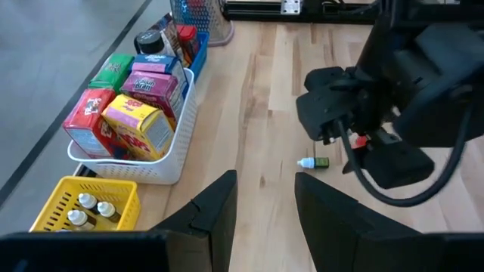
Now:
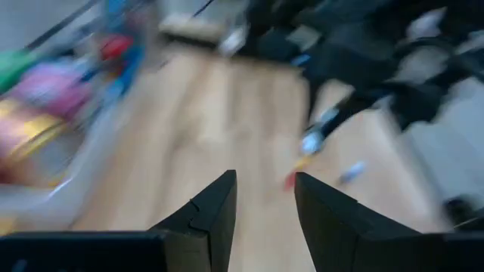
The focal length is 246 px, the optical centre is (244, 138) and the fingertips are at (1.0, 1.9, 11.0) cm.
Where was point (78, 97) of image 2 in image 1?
[166, 85]
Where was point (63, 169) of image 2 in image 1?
[165, 143]
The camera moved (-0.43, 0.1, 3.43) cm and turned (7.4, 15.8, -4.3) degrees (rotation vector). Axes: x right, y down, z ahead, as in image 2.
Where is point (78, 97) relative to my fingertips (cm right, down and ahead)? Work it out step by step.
In image 1: (166, 85)
Lens distortion: small, but the point shifts too little to triangulate reliably
Depth ≈ 27.7 cm
Right of the camera ≈ -18.9 cm
Down from the camera ≈ -4.7 cm
From the fingertips = (right, down, depth) − fingertips = (-18.9, -4.7, 27.7) − (1.0, 1.9, 11.0) = (-19.9, -6.6, 16.7) cm
If I closed now, would that point be between the fingertips? no
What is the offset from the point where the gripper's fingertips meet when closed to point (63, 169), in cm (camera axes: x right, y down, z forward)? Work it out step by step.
In image 1: (165, 143)
Lens distortion: small, but the point shifts too little to triangulate reliably
Depth ≈ 26.8 cm
Right of the camera ≈ -19.9 cm
Down from the camera ≈ 3.5 cm
From the fingertips = (right, down, depth) − fingertips = (-19.9, 3.5, 26.8) − (1.0, 1.9, 11.0) = (-20.9, 1.6, 15.8) cm
If I closed now, would that point be between the fingertips? no
